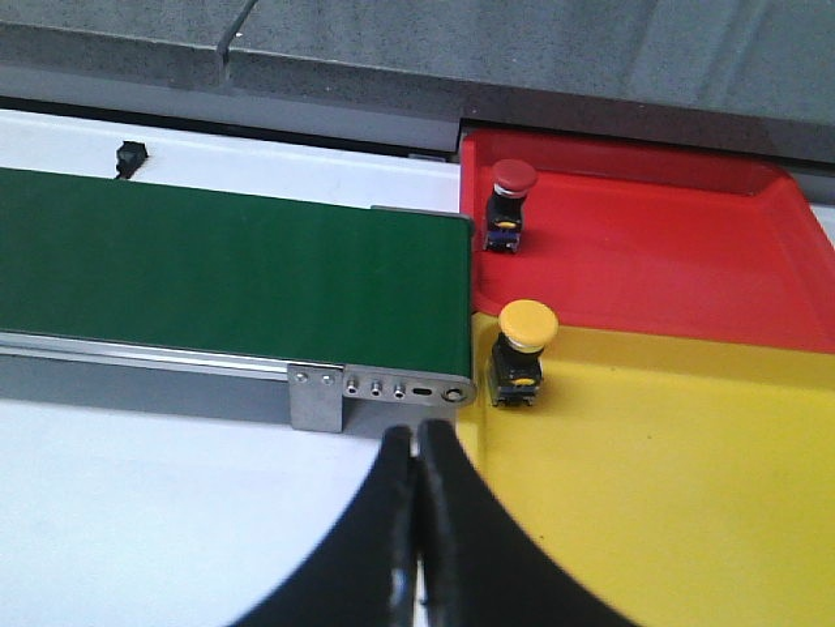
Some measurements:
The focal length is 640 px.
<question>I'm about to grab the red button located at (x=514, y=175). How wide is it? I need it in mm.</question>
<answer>35 millimetres</answer>
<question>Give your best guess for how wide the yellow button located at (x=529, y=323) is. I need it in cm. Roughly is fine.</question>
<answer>4 centimetres</answer>
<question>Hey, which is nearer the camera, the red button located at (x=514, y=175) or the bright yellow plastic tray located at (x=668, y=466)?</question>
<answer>The bright yellow plastic tray</answer>
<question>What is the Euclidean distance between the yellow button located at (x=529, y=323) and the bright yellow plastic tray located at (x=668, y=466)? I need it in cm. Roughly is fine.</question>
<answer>14 centimetres</answer>
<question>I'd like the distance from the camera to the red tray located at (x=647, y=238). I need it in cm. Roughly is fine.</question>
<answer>59 centimetres</answer>
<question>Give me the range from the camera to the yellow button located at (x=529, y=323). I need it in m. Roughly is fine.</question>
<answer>0.41 metres</answer>
